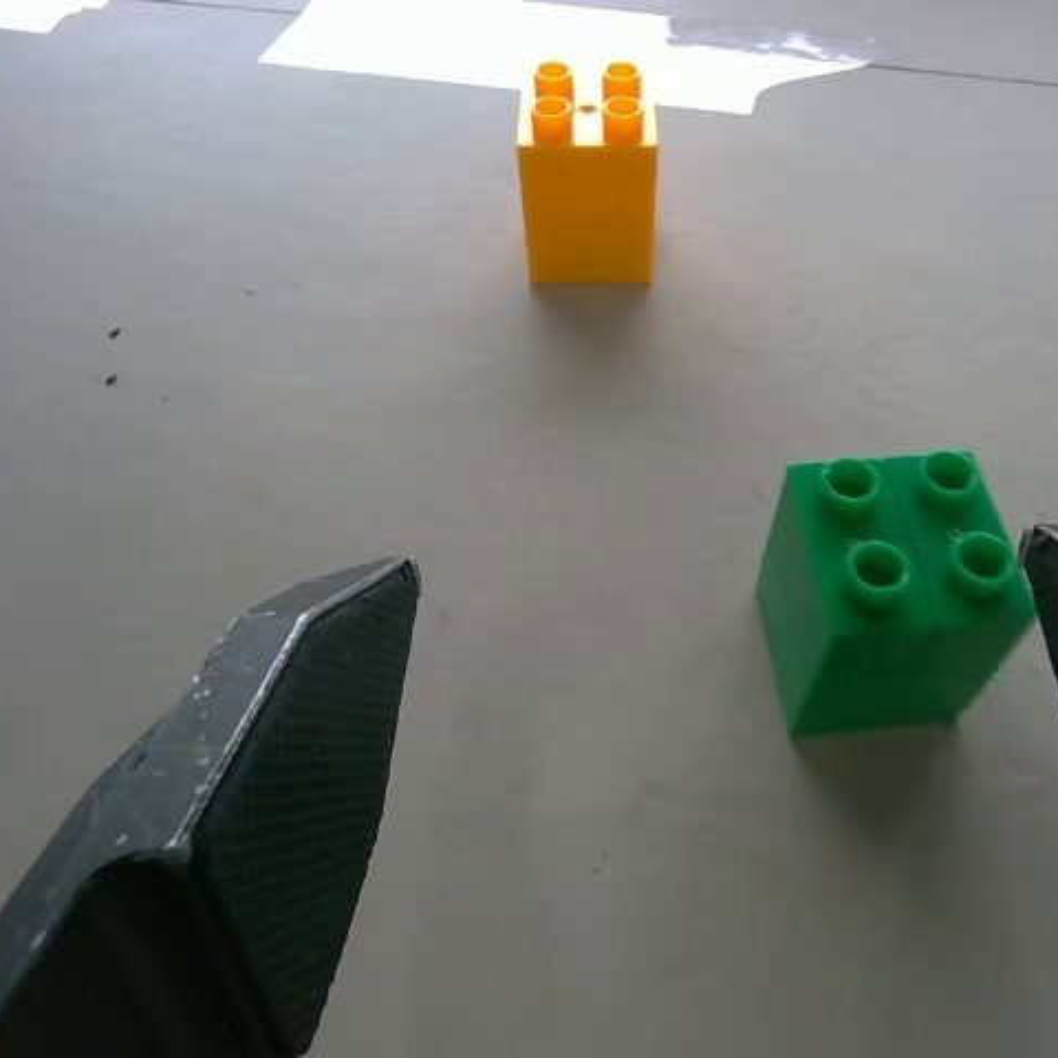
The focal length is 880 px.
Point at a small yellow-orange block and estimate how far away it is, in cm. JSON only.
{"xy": [589, 148], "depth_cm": 17.8}
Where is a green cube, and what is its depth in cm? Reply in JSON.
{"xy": [893, 585], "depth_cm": 11.4}
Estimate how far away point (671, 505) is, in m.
0.161
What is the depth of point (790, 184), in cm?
22.9
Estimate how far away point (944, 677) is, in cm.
12.2
